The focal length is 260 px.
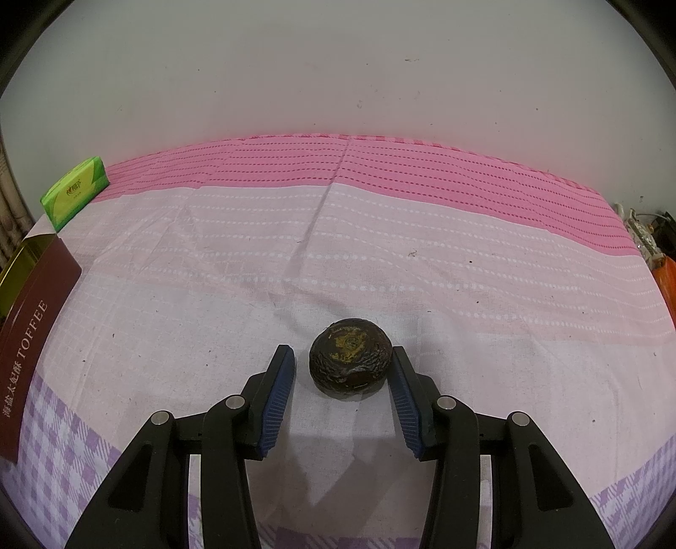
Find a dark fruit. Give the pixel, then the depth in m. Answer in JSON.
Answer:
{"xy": [350, 364], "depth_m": 0.102}

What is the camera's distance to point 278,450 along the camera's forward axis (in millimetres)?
96

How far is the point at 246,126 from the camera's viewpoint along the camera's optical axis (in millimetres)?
319

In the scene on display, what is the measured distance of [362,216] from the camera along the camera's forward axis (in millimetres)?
196

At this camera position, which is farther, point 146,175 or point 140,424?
point 146,175

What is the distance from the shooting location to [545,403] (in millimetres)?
103

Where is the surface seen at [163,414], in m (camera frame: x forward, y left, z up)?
(0.063, 0.058, -0.042)

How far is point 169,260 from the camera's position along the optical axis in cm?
17.1

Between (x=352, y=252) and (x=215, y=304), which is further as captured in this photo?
(x=352, y=252)

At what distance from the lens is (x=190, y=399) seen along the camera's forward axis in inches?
4.26

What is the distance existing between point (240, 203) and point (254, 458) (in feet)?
0.682

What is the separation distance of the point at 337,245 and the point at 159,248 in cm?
15.2

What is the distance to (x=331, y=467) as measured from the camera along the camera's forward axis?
0.092 metres

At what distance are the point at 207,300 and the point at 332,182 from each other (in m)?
0.151

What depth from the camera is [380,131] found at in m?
0.309

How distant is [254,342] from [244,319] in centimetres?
1.7

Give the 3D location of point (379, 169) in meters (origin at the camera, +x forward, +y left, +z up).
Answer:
(0.251, -0.041, 0.122)
